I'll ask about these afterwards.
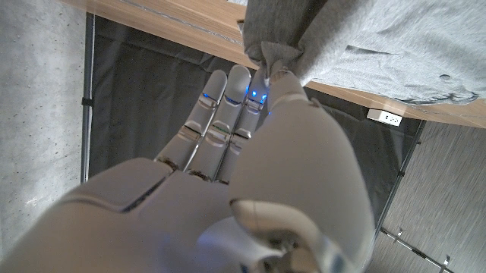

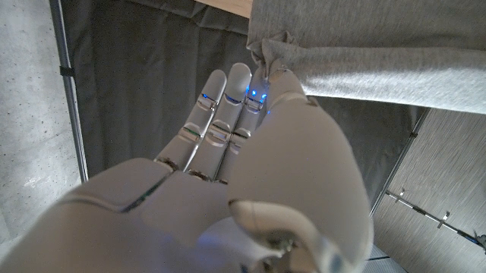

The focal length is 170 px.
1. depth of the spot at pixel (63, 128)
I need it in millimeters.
Around 631 mm.
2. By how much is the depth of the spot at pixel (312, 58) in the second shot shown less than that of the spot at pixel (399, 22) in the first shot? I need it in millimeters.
69 mm.
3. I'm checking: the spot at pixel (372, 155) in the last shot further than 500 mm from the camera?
Yep.
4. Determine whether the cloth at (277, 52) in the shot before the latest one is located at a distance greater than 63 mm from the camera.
Yep.
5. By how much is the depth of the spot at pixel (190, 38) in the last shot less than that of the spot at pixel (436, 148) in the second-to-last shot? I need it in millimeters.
877 mm.
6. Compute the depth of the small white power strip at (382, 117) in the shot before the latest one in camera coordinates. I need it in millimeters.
Around 812 mm.
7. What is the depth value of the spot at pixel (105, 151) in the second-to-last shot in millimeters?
Around 662 mm.
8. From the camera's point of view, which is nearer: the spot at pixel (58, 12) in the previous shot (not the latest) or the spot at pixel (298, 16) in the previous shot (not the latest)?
The spot at pixel (298, 16) in the previous shot (not the latest).
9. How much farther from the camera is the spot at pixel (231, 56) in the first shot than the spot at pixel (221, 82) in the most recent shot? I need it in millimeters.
453 mm.
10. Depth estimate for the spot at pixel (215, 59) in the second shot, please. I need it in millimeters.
Around 610 mm.
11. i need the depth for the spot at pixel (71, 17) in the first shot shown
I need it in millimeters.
Around 556 mm.
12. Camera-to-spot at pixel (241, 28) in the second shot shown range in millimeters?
Around 596 mm.
